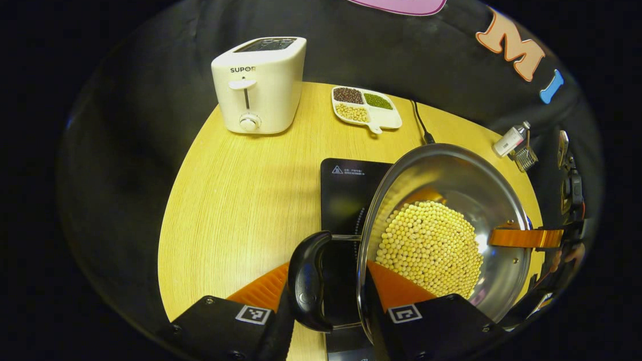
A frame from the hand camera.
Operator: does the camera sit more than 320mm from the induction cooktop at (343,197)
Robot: No.
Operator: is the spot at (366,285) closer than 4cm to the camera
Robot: No.
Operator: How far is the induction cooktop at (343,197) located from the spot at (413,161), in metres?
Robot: 0.095m.
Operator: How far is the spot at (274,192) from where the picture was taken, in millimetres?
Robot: 254mm.
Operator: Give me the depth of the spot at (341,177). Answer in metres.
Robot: 0.220m.
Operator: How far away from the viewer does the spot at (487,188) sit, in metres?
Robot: 0.156m.
